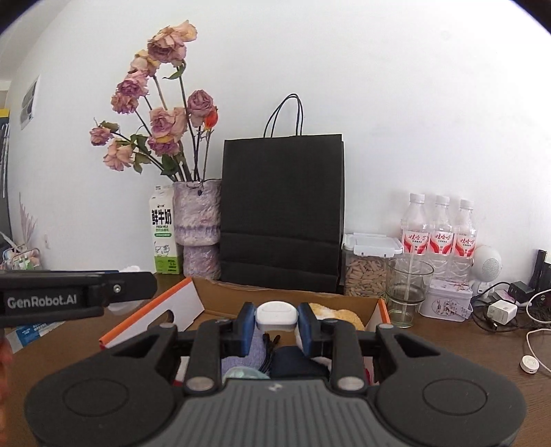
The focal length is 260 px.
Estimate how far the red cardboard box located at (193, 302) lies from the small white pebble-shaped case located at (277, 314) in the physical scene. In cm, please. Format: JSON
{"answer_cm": 33.2}
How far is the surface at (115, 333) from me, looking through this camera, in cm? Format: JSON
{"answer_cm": 26.5}
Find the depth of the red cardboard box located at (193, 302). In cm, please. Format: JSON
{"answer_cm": 43.3}
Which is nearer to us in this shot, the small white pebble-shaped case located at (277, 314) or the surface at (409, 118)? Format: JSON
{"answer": "small white pebble-shaped case located at (277, 314)"}
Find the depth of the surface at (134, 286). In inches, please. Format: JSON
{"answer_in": 4.6}
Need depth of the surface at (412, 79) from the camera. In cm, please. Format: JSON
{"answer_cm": 42.9}
